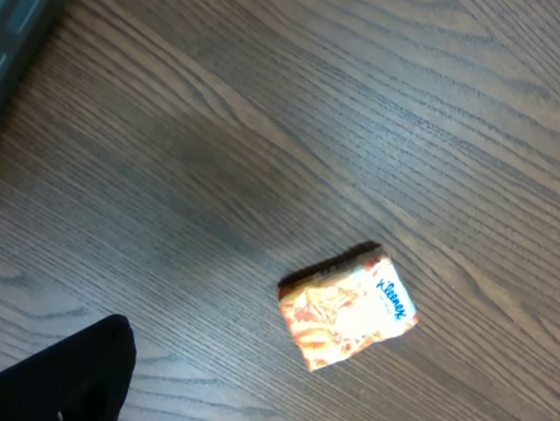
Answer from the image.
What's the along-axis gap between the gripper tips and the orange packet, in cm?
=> 12.0 centimetres
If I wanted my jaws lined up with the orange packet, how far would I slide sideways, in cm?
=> right: 0.3 centimetres
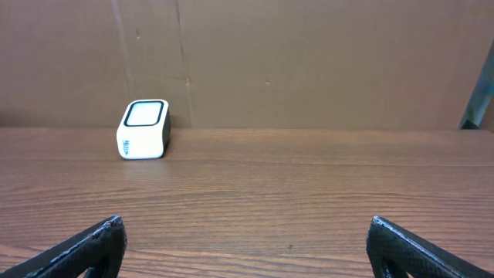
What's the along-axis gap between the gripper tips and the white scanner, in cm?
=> 38.4 centimetres
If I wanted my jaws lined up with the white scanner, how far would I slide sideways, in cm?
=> left: 20.0 centimetres
